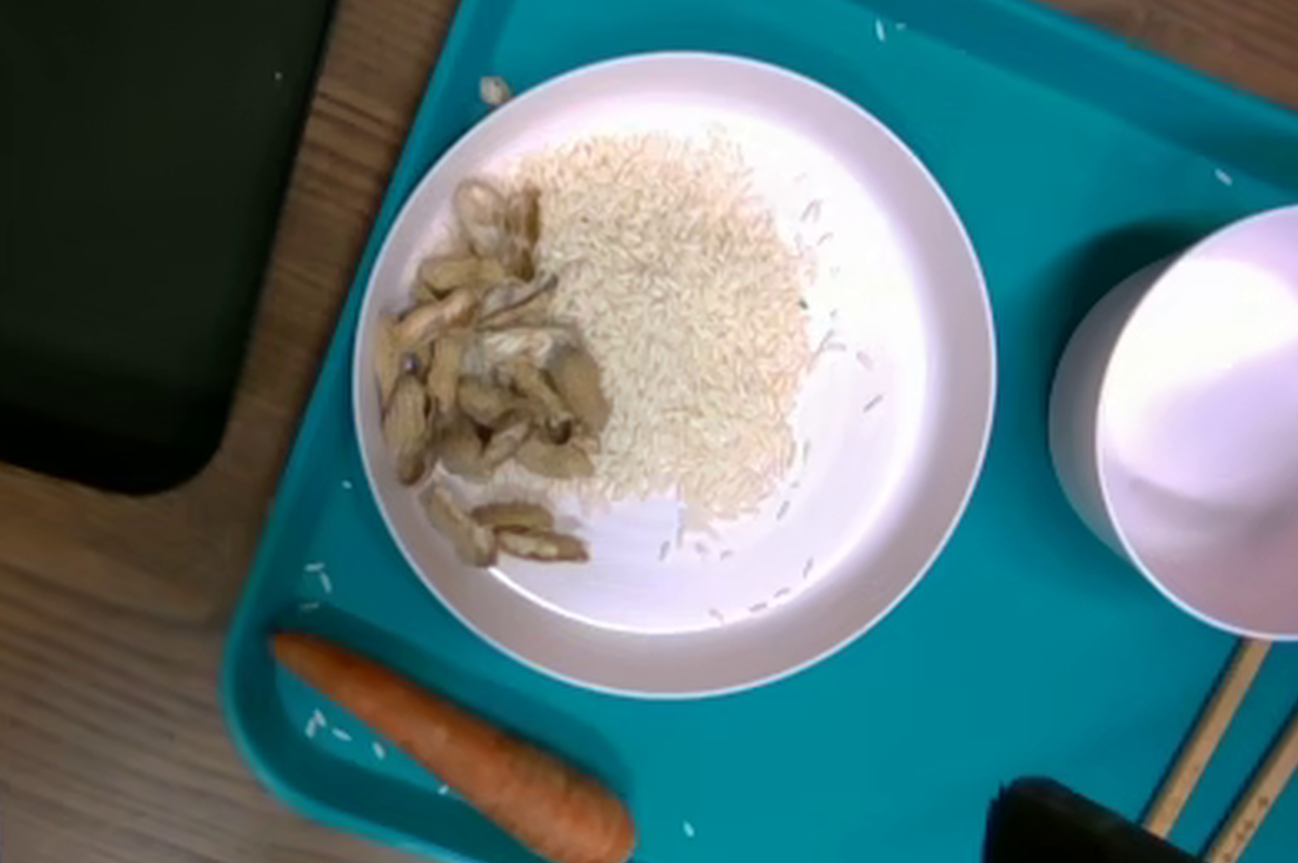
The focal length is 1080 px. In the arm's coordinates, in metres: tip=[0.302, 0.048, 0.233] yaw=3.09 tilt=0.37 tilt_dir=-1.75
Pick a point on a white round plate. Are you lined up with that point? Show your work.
White round plate: pixel (698, 612)
Spot straight below the gripper: (448, 480)
Offset right in the picture ≈ 0.078 m
Offset up in the picture ≈ -0.041 m
Picture right, in the arm's axes = (cos(yaw), sin(yaw)) = (cos(3.09), sin(3.09)) = (-0.999, 0.052)
Picture up, in the arm's axes = (-sin(yaw), cos(yaw)) = (-0.052, -0.999)
Move = offset right × picture right + offset up × picture up = 0.078 × (-0.999, 0.052) + (-0.041) × (-0.052, -0.999) = (-0.076, 0.045) m
Target = tip + move = (0.302, 0.048) + (-0.076, 0.045) = (0.226, 0.093) m
Length of the move = √((-0.076)² + 0.045²) = 0.088 m
Lined up (within 0.02 m)? 0.088 ≥ 0.02, so no
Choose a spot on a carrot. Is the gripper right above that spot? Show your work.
Carrot: pixel (549, 804)
Spot straight below the gripper: (448, 480)
Offset right in the picture ≈ 0.031 m
Offset up in the picture ≈ -0.095 m
Picture right, in the arm's axes = (cos(yaw), sin(yaw)) = (cos(3.09), sin(3.09)) = (-0.999, 0.052)
Picture up, in the arm's axes = (-sin(yaw), cos(yaw)) = (-0.052, -0.999)
Move = offset right × picture right + offset up × picture up = 0.031 × (-0.999, 0.052) + (-0.095) × (-0.052, -0.999) = (-0.026, 0.097) m
Target = tip + move = (0.302, 0.048) + (-0.026, 0.097) = (0.276, 0.145) m
Length of the move = √((-0.026)² + 0.097²) = 0.100 m
Lined up (within 0.02 m)? 0.100 ≥ 0.02, so no
